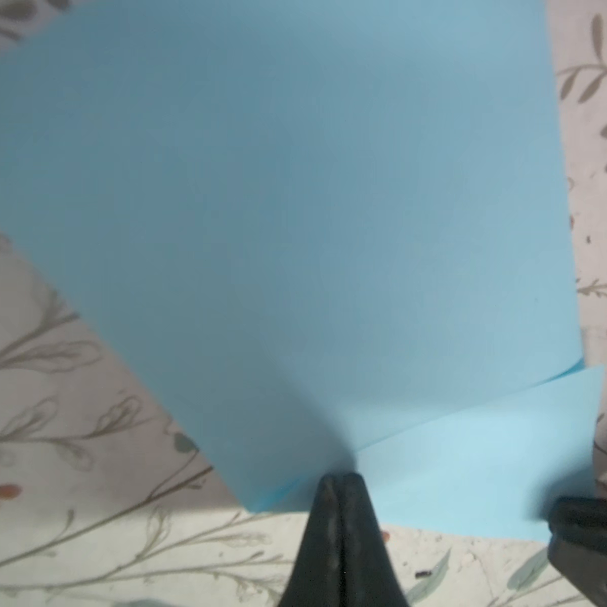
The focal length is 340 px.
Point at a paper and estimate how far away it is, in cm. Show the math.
Pixel: (276, 182)
Edges: (71, 302), (553, 84)
Size in pixels = √((553 - 71)² + (302 - 84)²) = 529 px
Physical size ≈ 10.7 cm
Distance = focal length · physical size / size in pixels = 340 · 10.7 / 529 = 6.9 cm
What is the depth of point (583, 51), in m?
0.071
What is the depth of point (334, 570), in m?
0.063
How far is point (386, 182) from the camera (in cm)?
7.2
